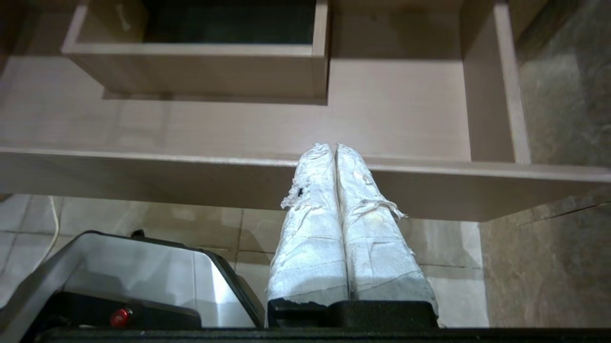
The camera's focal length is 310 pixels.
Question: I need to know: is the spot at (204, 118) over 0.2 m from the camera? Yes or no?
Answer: yes

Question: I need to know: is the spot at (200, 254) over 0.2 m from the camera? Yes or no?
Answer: yes

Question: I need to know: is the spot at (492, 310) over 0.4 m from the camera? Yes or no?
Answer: yes

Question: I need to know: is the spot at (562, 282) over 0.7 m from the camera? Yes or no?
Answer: no

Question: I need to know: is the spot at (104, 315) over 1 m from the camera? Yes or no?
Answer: no

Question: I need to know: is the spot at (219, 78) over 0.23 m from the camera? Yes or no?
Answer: yes

